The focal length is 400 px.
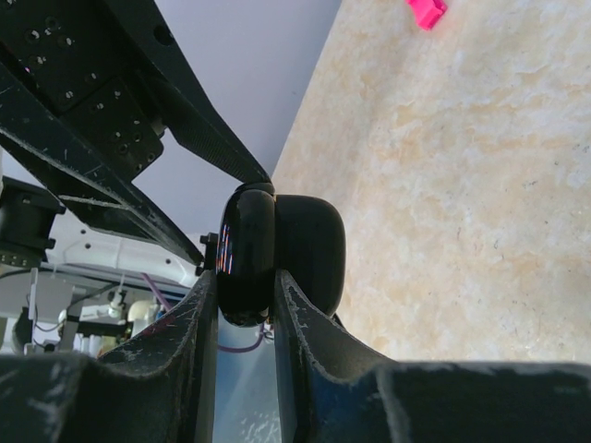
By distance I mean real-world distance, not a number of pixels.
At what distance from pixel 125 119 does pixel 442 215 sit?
0.974 ft

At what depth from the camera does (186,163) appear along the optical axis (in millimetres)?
807

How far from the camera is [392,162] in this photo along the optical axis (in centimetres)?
47.1

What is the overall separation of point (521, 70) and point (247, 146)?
56.3 cm

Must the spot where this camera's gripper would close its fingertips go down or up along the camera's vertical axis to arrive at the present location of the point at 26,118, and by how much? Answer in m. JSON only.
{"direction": "up", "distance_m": 0.061}

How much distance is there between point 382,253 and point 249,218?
12.81 inches

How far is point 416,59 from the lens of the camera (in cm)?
47.8

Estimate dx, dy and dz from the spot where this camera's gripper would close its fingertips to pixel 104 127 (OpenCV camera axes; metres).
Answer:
(-0.077, -0.068, 0.042)

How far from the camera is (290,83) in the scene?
796mm

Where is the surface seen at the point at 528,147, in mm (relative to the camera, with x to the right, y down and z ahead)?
(179, -58, 324)

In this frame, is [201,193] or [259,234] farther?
[201,193]

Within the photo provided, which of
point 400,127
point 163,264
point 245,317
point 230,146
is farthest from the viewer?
point 163,264

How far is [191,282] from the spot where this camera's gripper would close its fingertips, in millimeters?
416

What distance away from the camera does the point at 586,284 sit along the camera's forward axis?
10.44 inches

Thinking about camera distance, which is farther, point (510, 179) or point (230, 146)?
point (510, 179)

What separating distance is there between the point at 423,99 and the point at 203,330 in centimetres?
42.1

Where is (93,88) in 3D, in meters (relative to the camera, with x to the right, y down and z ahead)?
(-0.094, -0.062, 0.178)

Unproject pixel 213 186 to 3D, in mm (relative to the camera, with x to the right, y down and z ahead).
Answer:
(-177, -75, 851)

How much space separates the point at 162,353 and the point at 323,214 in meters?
0.102

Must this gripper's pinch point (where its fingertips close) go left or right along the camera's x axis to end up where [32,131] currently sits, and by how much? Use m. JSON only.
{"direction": "left", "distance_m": 0.084}

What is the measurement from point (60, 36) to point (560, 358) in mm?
334

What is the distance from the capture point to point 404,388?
0.116ft

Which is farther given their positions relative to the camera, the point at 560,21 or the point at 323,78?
the point at 323,78

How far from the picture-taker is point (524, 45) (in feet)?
1.149

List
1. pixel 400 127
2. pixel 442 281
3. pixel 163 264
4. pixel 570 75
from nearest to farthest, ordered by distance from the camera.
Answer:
pixel 570 75 < pixel 442 281 < pixel 400 127 < pixel 163 264

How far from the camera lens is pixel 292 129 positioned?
77.5cm

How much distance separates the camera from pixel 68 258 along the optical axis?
18.40 inches
